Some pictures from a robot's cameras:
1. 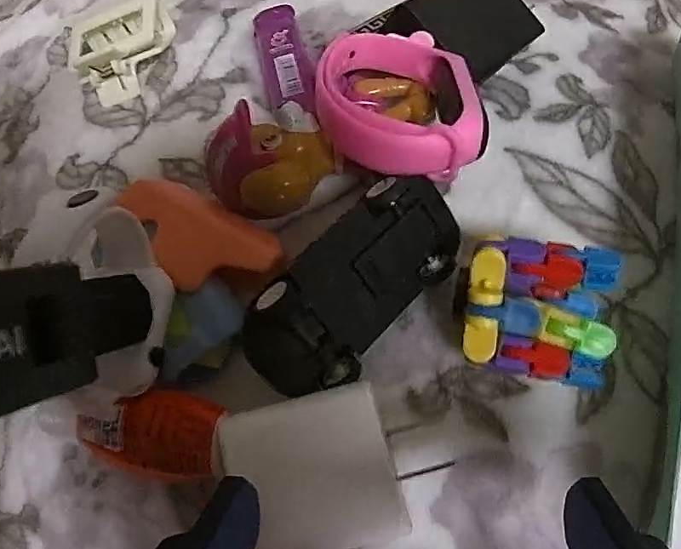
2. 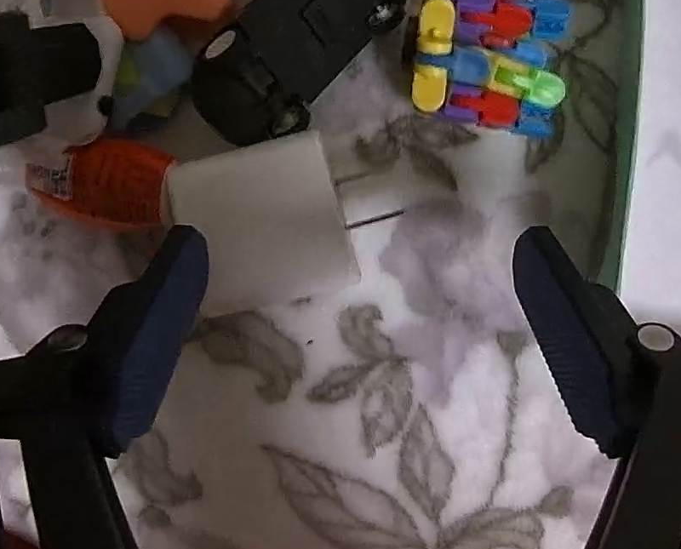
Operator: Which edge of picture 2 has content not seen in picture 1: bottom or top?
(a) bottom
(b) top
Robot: a
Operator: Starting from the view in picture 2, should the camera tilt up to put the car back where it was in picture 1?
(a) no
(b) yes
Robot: b
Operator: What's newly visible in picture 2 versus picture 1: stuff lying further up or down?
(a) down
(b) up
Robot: a
